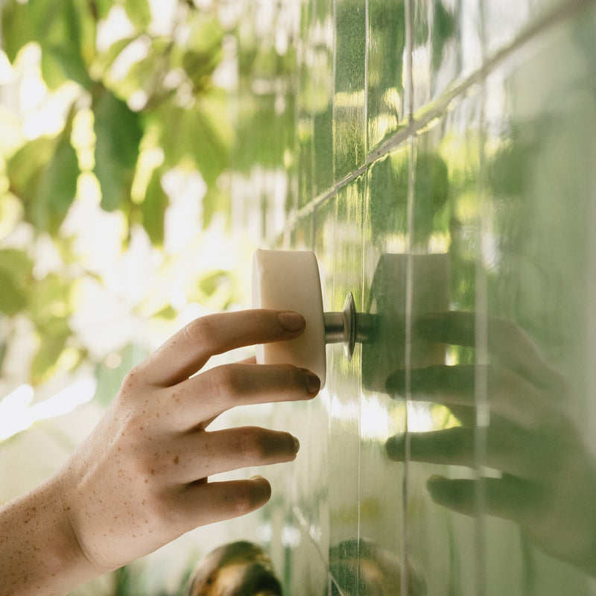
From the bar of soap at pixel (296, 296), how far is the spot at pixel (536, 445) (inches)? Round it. 6 inches
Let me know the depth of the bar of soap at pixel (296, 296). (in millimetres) 403 millimetres
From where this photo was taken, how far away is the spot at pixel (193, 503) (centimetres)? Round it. 41 centimetres
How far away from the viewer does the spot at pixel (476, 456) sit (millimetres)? 300 millimetres
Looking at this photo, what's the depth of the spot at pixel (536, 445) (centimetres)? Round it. 27 centimetres
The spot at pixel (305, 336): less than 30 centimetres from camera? no
